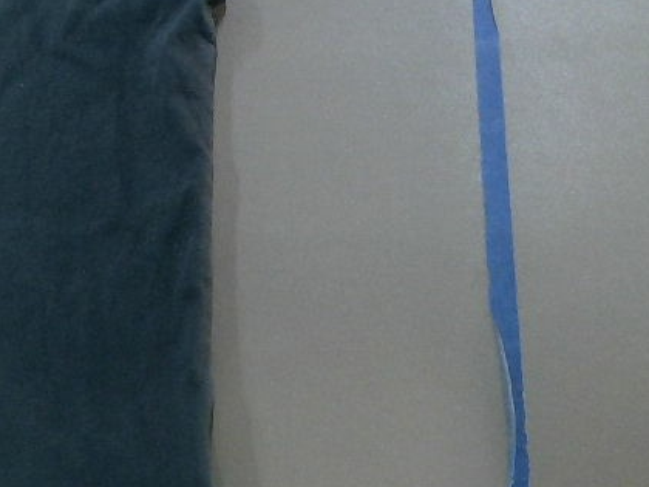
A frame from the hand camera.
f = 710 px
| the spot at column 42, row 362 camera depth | 0.275 metres |
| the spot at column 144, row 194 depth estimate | 0.292 metres |
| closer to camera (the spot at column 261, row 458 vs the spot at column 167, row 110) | The spot at column 261, row 458 |
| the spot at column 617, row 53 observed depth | 0.278 metres |
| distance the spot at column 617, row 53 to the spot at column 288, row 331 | 0.167 metres |
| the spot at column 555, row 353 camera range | 0.244 metres |
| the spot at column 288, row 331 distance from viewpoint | 0.264 metres |
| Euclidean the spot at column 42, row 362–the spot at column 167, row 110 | 0.113 metres |
